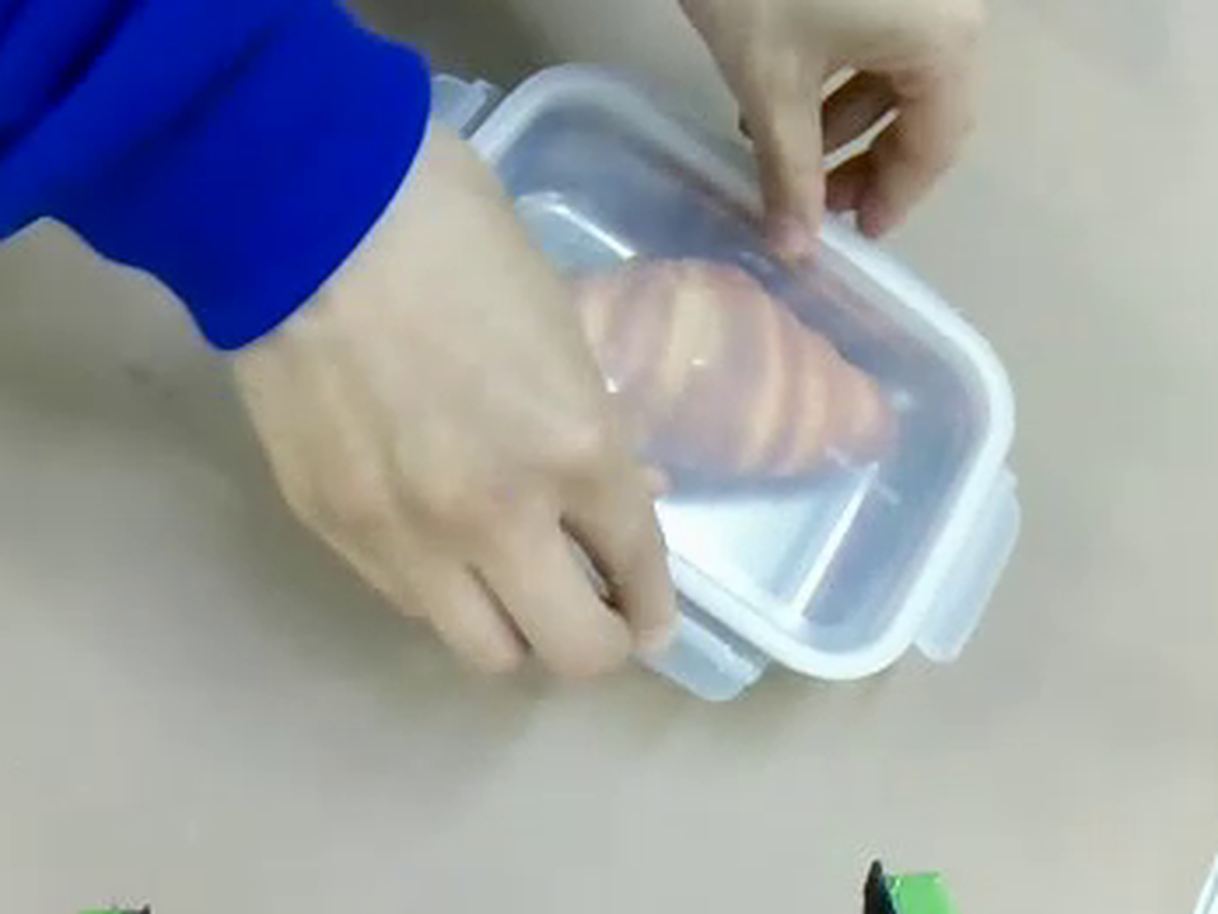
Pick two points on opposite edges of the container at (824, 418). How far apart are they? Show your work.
Physical span ≈ 17.6 cm
Opposite edges: (696, 132), (882, 668)
Span in pixels = √((882 − 696)² + (668 − 132)²) = 567 px
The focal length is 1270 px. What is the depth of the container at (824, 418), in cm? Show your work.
Depth = focal length × physical span ÷ span in pixels = 1270 × 17.6 ÷ 567 = 39.4 cm
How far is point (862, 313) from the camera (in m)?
0.394
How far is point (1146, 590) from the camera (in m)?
0.454
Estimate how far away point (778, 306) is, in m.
0.396
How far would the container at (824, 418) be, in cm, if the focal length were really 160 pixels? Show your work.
Depth = focal length × physical span ÷ span in pixels = 160 × 17.6 ÷ 567 = 5.0 cm
